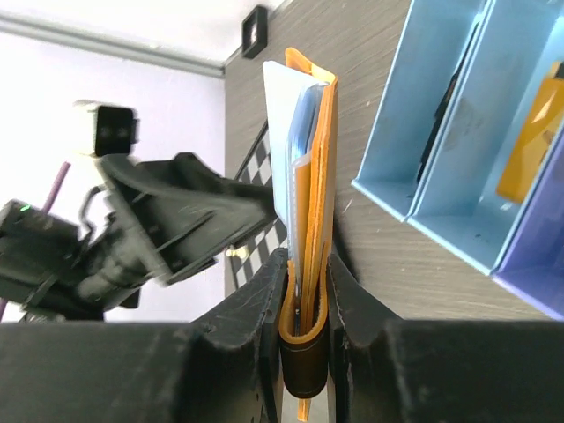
the blue tray at pixel (467, 245) / the orange card holder at pixel (319, 176) distance	0.182 meters.
the blue tray at pixel (467, 245)-the orange card holder at pixel (319, 176) closer to camera	The orange card holder.
point (84, 184) depth	0.773 meters.
point (137, 85) camera range	0.827 meters.
nearer of point (384, 337) and point (159, 142)	Point (384, 337).
Distance (point (84, 184), point (438, 119))	0.685 meters.
range point (384, 337) to point (137, 85)	0.895 meters.
